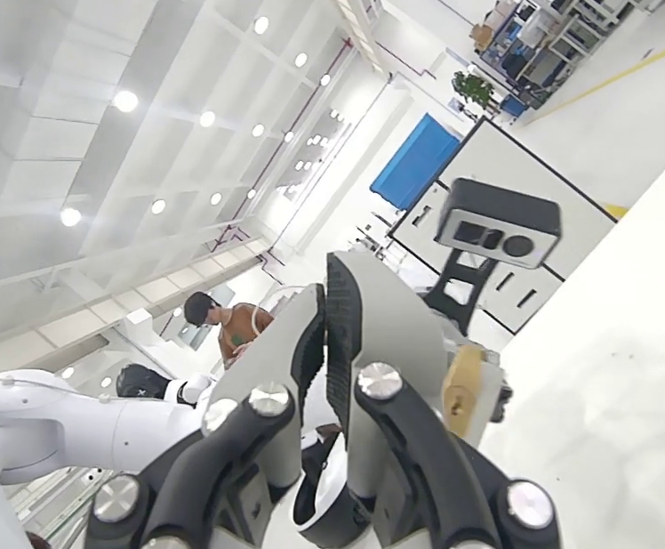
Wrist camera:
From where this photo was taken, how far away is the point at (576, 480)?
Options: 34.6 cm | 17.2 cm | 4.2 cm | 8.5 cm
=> 34.6 cm
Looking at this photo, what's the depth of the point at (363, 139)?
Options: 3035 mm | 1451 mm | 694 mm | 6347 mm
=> 6347 mm
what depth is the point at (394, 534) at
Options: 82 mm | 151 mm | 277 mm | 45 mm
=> 82 mm
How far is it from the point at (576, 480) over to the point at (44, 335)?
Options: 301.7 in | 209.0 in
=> 209.0 in
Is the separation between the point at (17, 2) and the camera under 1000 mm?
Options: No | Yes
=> No
